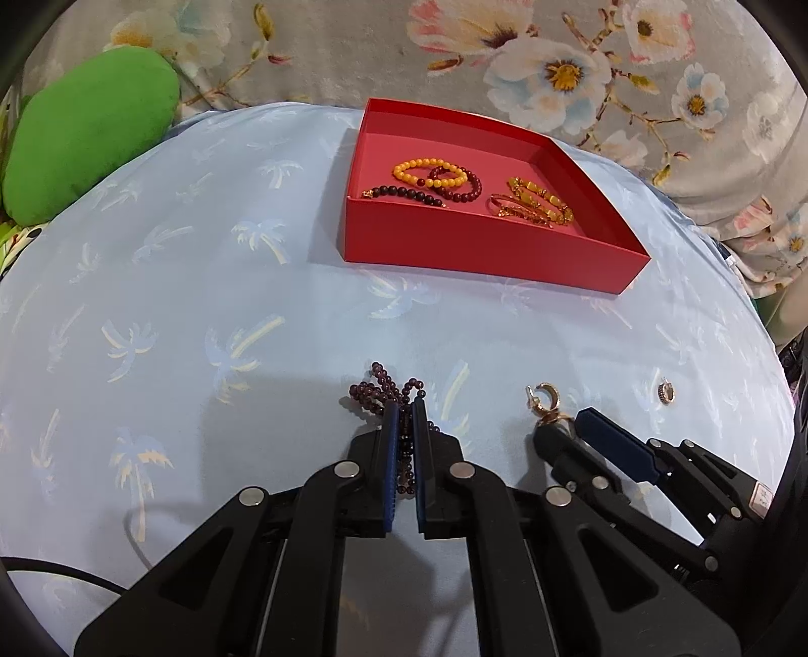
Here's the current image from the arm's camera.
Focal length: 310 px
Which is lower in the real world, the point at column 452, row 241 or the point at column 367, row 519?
point at column 452, row 241
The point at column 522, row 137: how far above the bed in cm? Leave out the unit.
3.4
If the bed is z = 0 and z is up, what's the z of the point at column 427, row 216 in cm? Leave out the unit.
3.8
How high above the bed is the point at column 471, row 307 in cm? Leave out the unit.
0.0
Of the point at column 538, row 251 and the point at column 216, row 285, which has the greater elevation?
point at column 538, row 251
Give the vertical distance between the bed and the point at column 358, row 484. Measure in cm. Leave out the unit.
4.9
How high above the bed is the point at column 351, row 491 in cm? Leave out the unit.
5.0
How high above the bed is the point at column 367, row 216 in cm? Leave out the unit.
3.3
